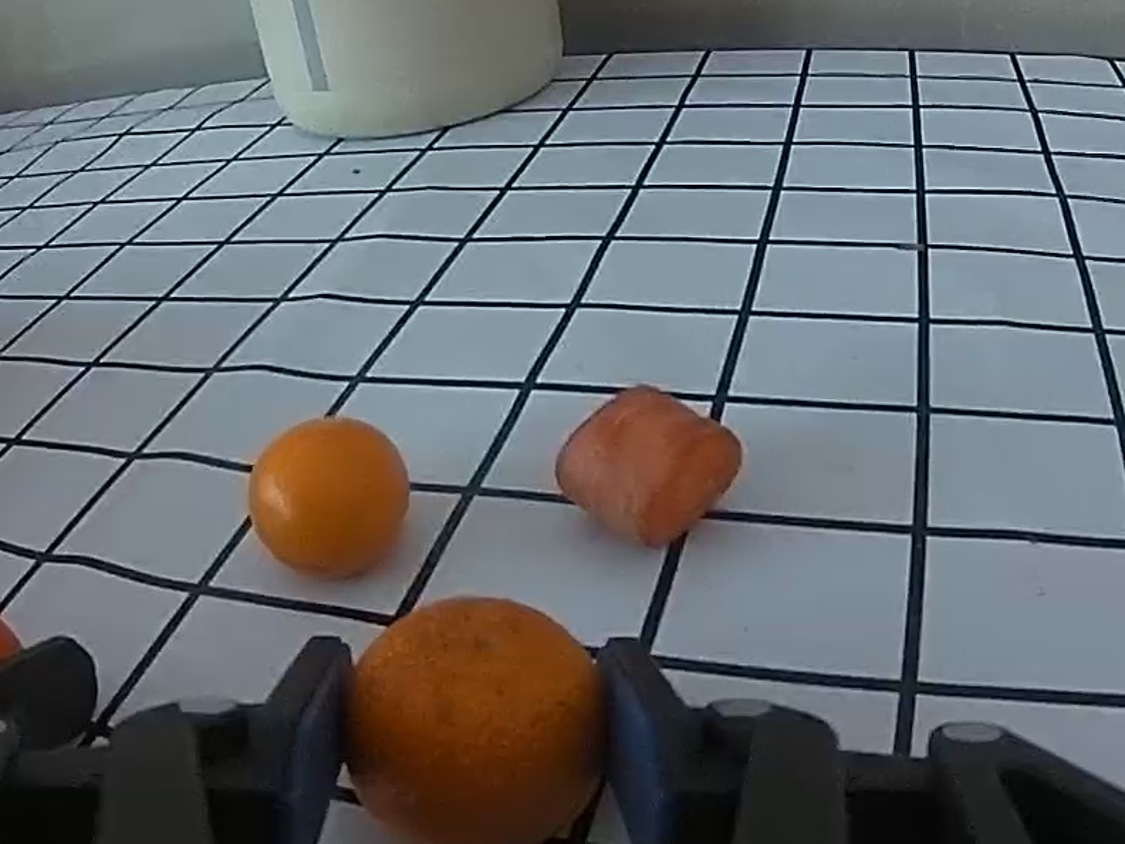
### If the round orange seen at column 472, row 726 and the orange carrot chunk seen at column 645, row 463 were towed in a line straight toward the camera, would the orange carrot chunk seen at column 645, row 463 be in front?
no

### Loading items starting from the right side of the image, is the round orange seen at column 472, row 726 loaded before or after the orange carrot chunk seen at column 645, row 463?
after

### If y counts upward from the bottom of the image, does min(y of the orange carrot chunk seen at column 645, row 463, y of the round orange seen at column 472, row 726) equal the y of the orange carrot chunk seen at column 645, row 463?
no

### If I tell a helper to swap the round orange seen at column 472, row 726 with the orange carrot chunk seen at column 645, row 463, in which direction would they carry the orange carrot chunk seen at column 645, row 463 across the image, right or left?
left

